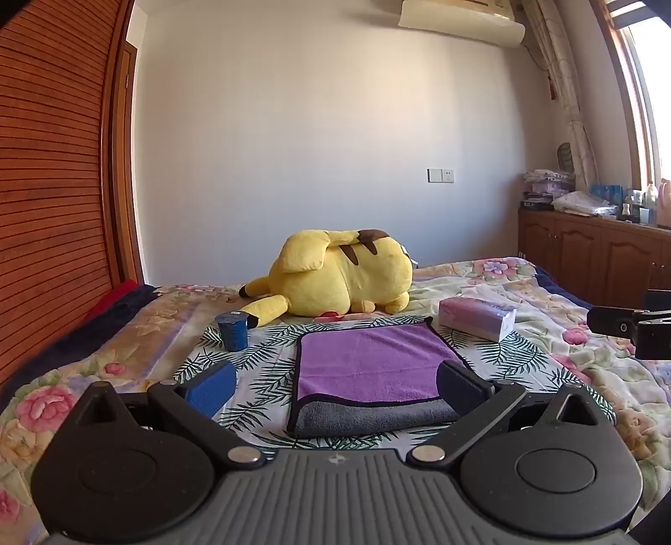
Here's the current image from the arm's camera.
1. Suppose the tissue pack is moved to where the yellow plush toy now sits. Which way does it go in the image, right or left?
left
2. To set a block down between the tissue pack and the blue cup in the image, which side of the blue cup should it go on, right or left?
right
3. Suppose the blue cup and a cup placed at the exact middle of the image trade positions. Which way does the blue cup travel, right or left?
right
